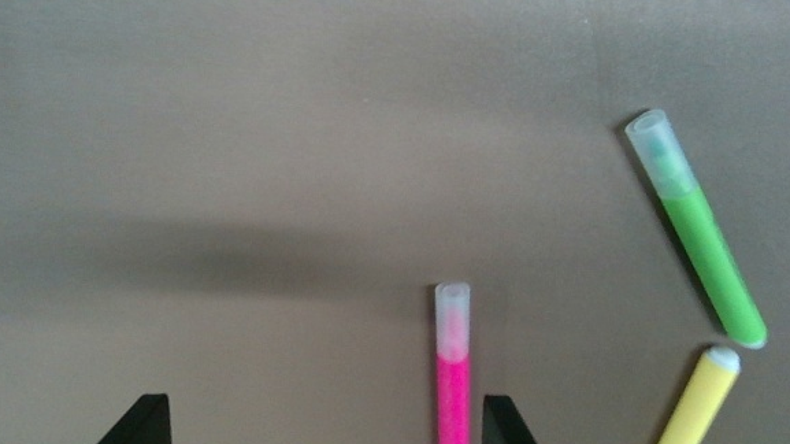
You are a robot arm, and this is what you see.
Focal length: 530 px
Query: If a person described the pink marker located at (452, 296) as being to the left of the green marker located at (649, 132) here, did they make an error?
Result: no
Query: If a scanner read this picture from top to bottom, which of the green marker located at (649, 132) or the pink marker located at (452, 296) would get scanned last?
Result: the pink marker
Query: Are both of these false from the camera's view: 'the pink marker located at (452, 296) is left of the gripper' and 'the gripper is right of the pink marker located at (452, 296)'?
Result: yes
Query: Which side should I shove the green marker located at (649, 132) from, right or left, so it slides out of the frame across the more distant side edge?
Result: right
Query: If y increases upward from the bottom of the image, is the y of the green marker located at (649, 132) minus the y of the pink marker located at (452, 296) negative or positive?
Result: positive
